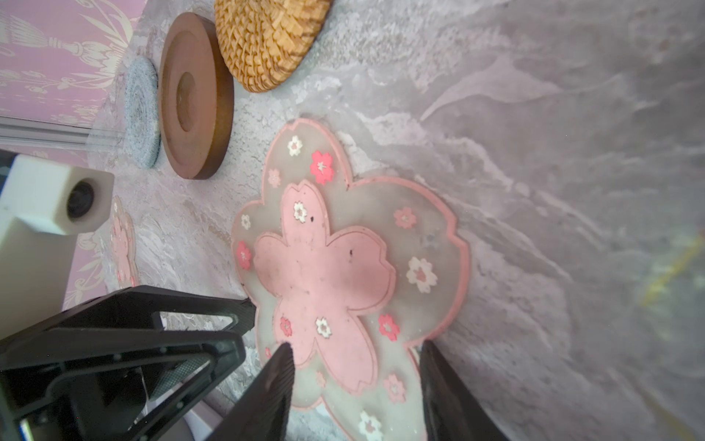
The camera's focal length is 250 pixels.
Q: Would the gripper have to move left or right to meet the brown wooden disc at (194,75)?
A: left
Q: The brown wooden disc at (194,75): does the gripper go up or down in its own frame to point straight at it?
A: up
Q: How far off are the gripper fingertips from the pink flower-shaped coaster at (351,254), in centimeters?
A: 3.8cm
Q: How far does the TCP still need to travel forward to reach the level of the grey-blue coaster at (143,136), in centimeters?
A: 21.2cm
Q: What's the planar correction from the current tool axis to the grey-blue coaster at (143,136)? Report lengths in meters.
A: left: 0.222m, then up: 0.038m
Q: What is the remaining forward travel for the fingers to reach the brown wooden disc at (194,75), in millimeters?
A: 143mm
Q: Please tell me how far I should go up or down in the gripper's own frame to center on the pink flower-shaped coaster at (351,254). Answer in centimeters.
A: up: 2.2cm
